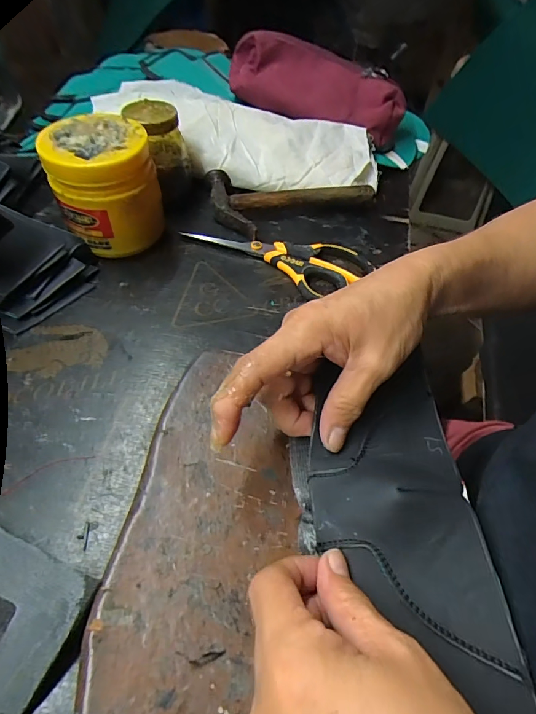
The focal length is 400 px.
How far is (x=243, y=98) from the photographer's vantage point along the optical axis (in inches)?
20.88

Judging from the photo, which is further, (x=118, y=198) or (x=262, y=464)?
(x=118, y=198)

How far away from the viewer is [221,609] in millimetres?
206

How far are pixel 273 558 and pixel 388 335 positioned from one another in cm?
13.9

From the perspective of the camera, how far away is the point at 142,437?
11.19 inches

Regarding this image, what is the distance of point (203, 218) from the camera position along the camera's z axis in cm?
45.4

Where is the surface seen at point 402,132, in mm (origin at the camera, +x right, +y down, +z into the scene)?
(190, -317, 563)

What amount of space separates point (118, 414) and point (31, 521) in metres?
0.085

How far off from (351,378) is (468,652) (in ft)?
0.451

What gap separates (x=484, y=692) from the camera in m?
0.170

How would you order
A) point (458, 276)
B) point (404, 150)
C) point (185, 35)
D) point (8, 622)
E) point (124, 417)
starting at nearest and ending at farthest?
point (8, 622) → point (458, 276) → point (124, 417) → point (404, 150) → point (185, 35)

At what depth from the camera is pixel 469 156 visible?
5.517ft

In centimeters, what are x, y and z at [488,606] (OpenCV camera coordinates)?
(10.4, 11.7, 18.7)

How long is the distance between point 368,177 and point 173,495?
0.422 meters

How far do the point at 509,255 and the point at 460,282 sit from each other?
1.76 inches

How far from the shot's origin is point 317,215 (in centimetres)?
46.2

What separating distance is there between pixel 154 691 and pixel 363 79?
0.613 meters

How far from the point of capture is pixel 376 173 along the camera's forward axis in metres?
0.487

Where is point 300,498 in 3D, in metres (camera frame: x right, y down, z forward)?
(0.020, 0.085, 0.240)

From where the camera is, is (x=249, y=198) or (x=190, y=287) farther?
(x=249, y=198)

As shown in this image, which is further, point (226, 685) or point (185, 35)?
point (185, 35)

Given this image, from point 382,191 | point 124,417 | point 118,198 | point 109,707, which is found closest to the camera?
point 109,707

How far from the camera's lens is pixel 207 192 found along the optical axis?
1.548ft
